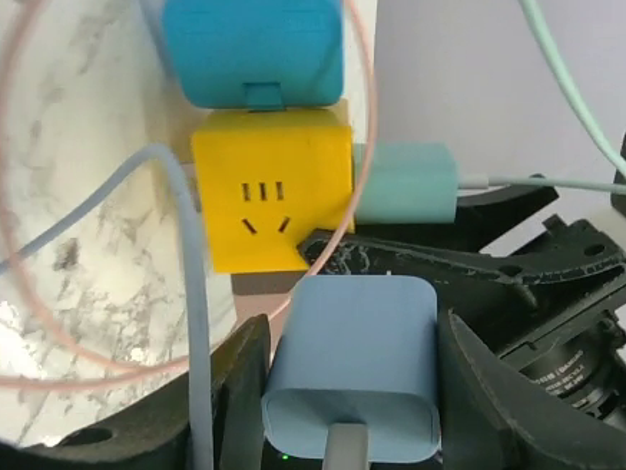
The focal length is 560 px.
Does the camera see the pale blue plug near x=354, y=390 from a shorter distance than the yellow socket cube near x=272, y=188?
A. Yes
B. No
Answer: A
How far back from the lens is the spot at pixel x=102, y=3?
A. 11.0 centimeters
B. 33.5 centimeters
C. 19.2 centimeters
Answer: C
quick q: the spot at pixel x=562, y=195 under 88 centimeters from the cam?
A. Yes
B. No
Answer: A
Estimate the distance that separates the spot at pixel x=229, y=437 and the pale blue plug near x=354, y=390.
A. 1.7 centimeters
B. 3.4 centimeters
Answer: B
